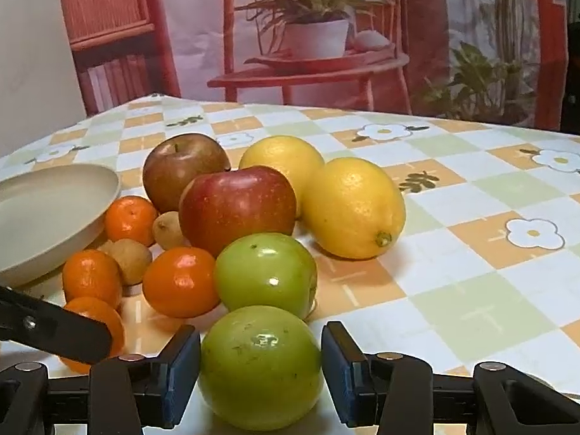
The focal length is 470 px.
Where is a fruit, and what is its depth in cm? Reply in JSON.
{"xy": [259, 379], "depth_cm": 13.4}
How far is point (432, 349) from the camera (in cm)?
19.5
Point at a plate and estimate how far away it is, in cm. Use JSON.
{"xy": [20, 227], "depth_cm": 35.9}
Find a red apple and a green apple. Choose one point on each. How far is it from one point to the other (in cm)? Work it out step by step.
Red apple: at (224, 207), depth ≈ 23.7 cm
Green apple: at (263, 270), depth ≈ 20.4 cm
Difference in the image plane ≈ 3.4 cm
Depth difference = 23.7 - 20.4 = 3.3 cm
Straight-line distance = sqrt(difference in the image plane^2 + depth difference^2) = sqrt(3.4^2 + 3.3^2) = 4.7 cm
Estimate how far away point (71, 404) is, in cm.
8.9
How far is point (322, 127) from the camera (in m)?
0.497
